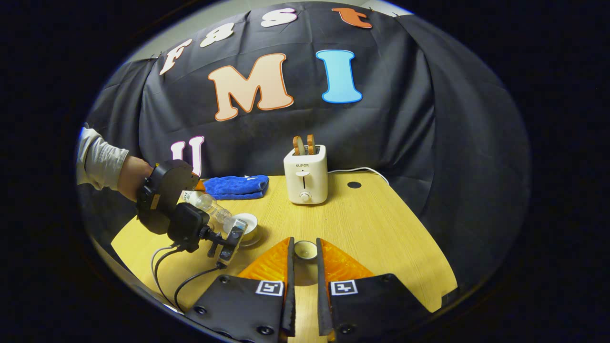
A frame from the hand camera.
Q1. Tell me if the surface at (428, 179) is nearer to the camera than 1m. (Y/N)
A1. Y

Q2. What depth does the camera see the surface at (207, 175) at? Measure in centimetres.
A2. about 76.1cm

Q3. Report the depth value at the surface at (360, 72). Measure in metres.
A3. about 0.443m

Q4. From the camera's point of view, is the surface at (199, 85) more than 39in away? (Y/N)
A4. N

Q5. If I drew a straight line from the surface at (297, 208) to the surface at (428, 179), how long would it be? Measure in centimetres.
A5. about 63.0cm

